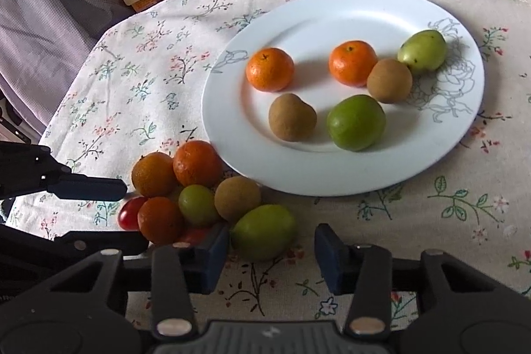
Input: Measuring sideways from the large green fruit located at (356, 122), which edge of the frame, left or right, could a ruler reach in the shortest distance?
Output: Right.
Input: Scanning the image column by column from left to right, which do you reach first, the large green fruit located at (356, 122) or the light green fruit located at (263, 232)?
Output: The light green fruit.
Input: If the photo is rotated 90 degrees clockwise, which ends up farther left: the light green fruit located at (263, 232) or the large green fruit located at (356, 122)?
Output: The light green fruit.
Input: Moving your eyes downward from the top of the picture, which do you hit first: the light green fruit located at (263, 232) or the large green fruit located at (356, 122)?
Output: The large green fruit.
